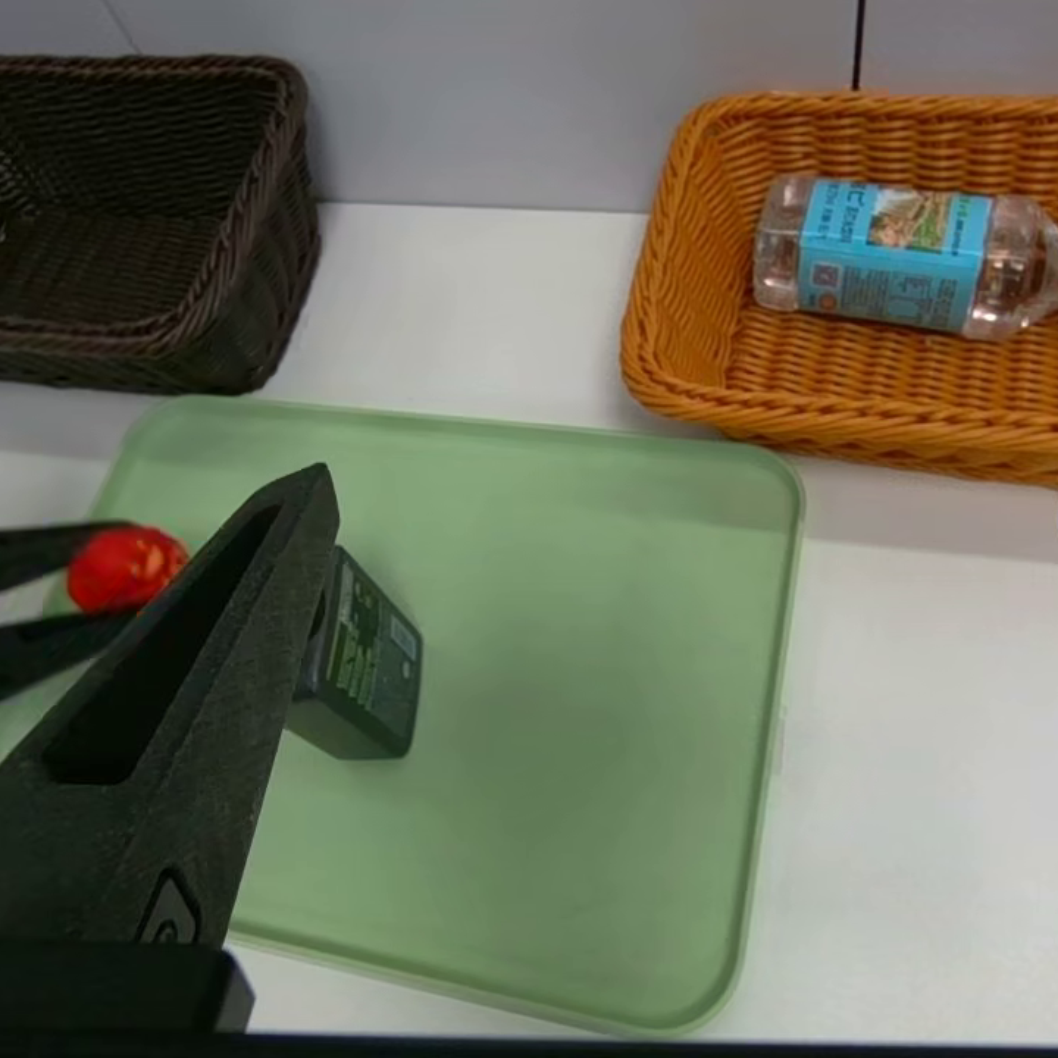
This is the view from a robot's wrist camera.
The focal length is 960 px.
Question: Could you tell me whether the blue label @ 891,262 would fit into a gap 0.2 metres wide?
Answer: Yes

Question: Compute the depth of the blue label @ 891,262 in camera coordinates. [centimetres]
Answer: 45.1 centimetres

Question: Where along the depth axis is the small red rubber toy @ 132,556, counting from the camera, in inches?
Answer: 15.1 inches

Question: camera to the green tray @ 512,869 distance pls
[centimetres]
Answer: 40.8 centimetres

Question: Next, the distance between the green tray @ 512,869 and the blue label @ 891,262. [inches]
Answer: 12.9 inches

